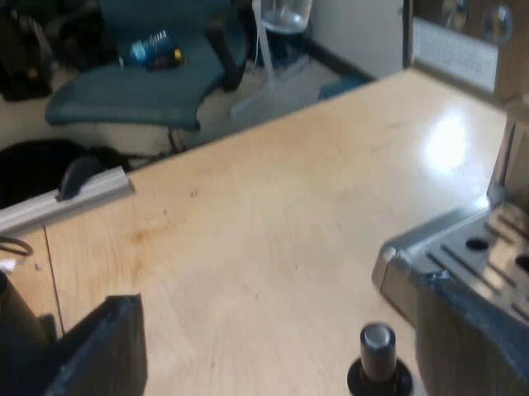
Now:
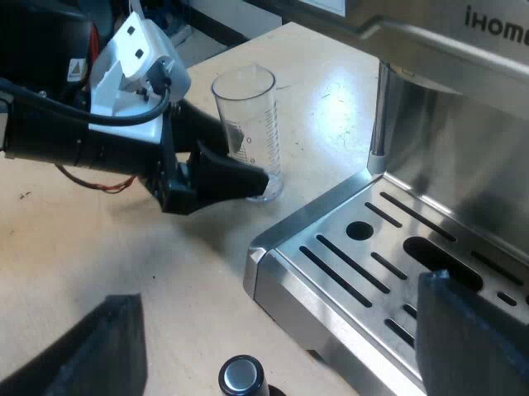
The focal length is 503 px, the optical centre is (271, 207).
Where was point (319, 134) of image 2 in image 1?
[438, 167]
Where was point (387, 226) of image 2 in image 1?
[502, 243]
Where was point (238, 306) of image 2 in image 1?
[365, 296]
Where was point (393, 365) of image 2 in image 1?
hidden
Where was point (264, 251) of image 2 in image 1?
[394, 251]
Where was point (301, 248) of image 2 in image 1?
[426, 253]
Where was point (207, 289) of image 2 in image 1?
[339, 280]
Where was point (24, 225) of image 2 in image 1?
[193, 216]
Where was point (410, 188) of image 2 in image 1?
[524, 214]
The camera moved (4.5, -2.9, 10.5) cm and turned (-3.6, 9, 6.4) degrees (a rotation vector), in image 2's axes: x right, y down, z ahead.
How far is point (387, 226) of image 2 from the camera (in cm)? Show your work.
Same point in image 1: (502, 243)
Lens distortion: small
Corrected for the turn = (502, 243) rotated by (3.6, -9, -6.4) degrees = (413, 190)
Shift in y = 190 - 226 = -36 px
Pixels from centre = 190 - 207 = -17 px
Depth = (focal length × move down - pixels from centre × move ahead) / shift = (503 × (-2.9) - (-17) × 10.5) / (-36) = (-1458.7 - (-178.5)) / (-36) = -1280.2 / (-36) = 35.6 cm
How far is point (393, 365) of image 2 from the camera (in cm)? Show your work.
Same point in image 1: hidden, so can't triangulate
Estimated depth ≈ 28.4 cm
